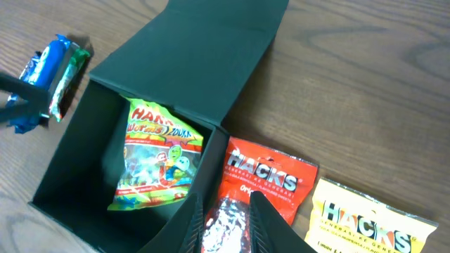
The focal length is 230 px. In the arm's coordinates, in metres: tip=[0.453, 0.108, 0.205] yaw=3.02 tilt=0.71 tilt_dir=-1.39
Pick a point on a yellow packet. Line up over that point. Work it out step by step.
Yellow packet: at (356, 225)
Where the gripper would land: (263, 190)
Error right in the picture ~ 0.100 m
Error up in the picture ~ -0.034 m
Picture right, in the arm's axes = (cos(yaw), sin(yaw)) = (cos(3.02), sin(3.02)) = (-0.993, 0.121)
Picture up, in the arm's axes = (-sin(yaw), cos(yaw)) = (-0.121, -0.993)
Move = error right * picture right + error up * picture up = 0.100 * (-0.993, 0.121) + (-0.034) * (-0.121, -0.993) = (-0.095, 0.046) m
Goal = tip + move = (0.453, 0.108) + (-0.095, 0.046) = (0.358, 0.154) m
Distance to move = sqrt((-0.095)**2 + 0.046**2) = 0.106 m
Lined up before the move (within 0.02 m)? 0.106 >= 0.02, so no
